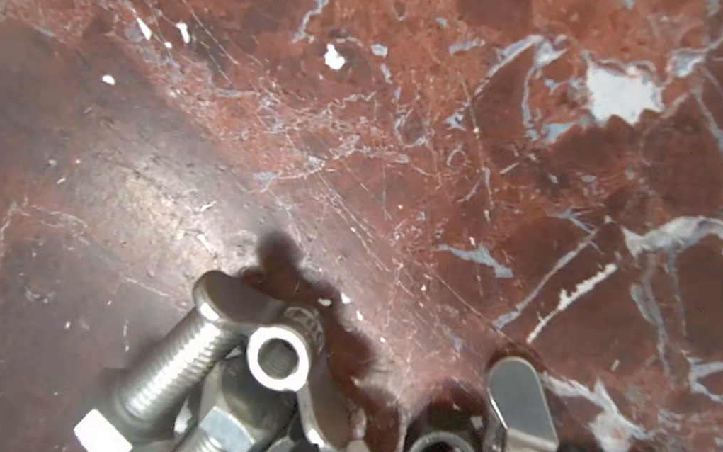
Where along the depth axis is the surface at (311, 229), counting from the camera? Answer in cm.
About 14.3 cm
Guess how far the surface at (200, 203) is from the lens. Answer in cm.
About 14.8 cm
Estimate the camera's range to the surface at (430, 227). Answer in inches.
About 5.3 in
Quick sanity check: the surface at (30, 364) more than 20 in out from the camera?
No
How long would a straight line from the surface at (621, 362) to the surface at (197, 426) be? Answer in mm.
About 121 mm
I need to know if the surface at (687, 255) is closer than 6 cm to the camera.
No
